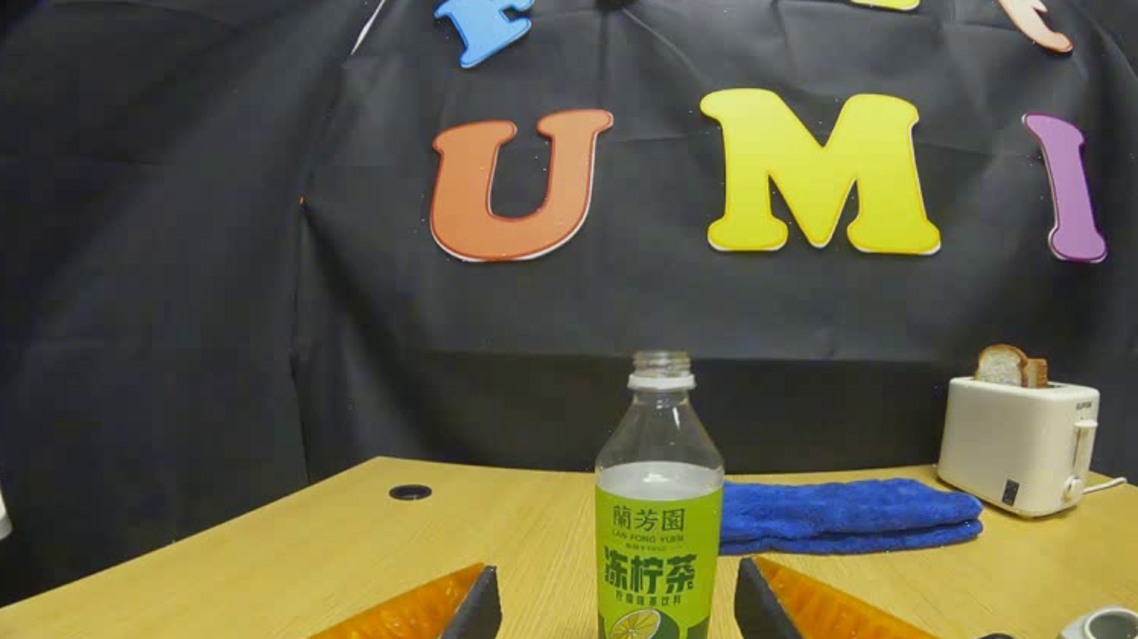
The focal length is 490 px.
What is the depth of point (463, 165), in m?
0.66
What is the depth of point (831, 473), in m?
0.59
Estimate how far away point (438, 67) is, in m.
0.68
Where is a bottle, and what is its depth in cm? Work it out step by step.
Position in the image: (658, 464)
Endpoints: (595, 521), (720, 524)
Size in pixels = sqrt((720 - 595)^2 + (524 - 521)^2) = 125 px
True size: about 5.1 cm
Distance from the camera = focal length * true size / size in pixels = 490 * 5.1 / 125 = 20.0 cm
